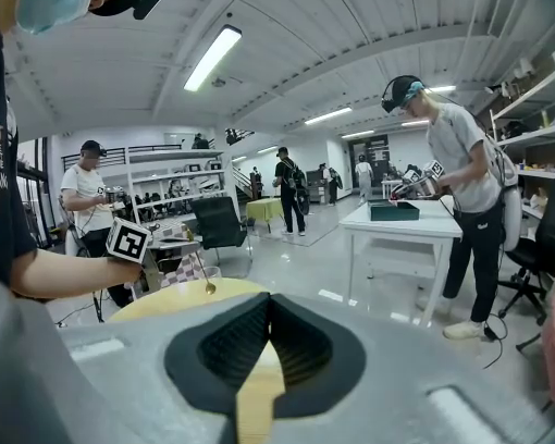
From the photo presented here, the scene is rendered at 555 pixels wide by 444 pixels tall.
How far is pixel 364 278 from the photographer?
164.2 cm

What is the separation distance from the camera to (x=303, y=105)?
368.9 centimetres

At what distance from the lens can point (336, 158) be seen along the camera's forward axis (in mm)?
5505

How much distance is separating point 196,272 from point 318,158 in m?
5.295

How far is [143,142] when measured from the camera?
14.462 feet

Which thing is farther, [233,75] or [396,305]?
[233,75]

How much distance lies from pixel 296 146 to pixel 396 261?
5.715 meters

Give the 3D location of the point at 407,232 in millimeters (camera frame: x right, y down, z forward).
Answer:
(626, 56, 685)

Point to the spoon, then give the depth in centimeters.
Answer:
[210, 285], 40.9 centimeters

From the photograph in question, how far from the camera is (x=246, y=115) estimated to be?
11.457ft

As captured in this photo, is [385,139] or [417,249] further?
[385,139]

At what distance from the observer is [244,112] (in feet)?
11.457

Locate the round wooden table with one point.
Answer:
[160,300]

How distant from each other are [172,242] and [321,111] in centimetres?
531.5

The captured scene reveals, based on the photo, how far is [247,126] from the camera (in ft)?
13.836

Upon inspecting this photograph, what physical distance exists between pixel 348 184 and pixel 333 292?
17.807 feet

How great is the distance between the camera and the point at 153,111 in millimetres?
2213

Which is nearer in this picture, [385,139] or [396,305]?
[396,305]

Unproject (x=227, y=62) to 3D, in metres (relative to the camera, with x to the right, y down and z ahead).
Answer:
(-0.704, -2.384, 1.760)
